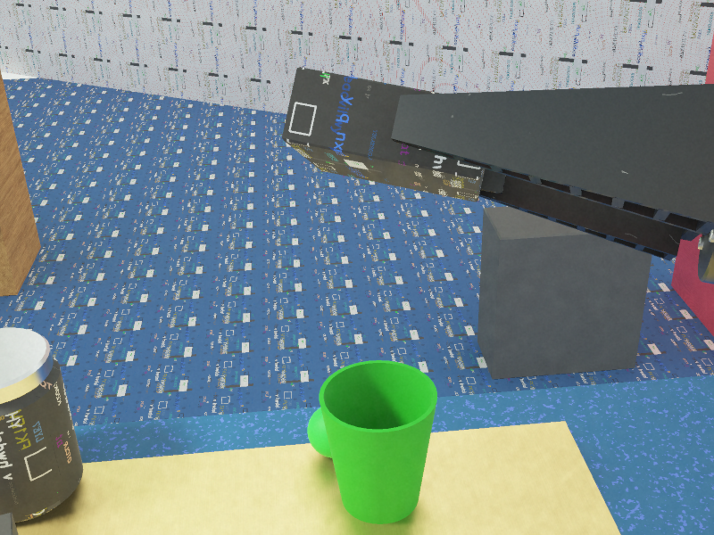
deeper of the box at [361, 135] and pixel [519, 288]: pixel [519, 288]
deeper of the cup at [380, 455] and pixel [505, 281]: pixel [505, 281]
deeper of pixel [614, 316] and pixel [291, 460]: pixel [614, 316]
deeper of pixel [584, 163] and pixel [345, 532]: pixel [345, 532]
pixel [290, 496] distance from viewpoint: 62 cm
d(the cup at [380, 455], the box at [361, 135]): 29 cm
